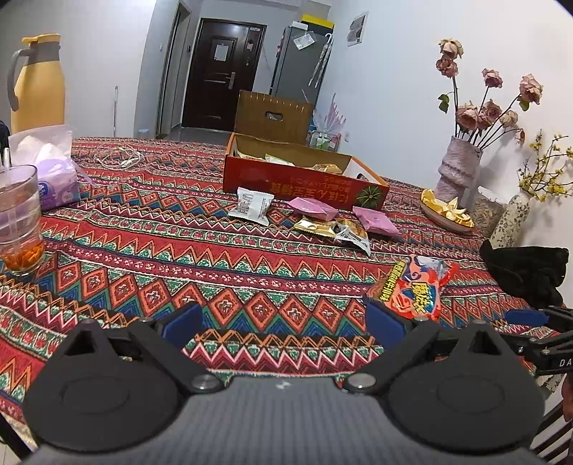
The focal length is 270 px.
red cardboard box in view ... yes
pixel of the white packet ... column 251, row 206
farthest of the gold packet at column 315, row 226 and pixel column 271, row 98 ... pixel column 271, row 98
3D dist pixel column 147, row 340 to pixel column 441, row 336 ... 0.103 meters
pixel column 203, row 225 z distance from camera ... 0.365 meters
